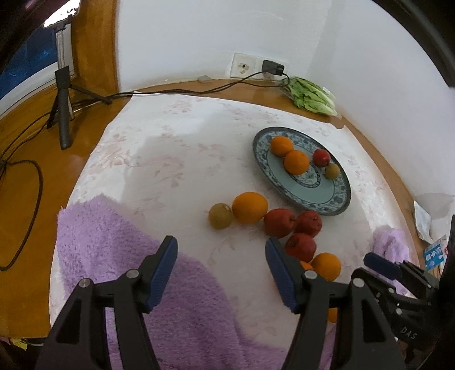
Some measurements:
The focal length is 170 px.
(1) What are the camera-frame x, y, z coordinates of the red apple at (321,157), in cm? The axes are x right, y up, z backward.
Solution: (16.2, 5.9, -24.2)
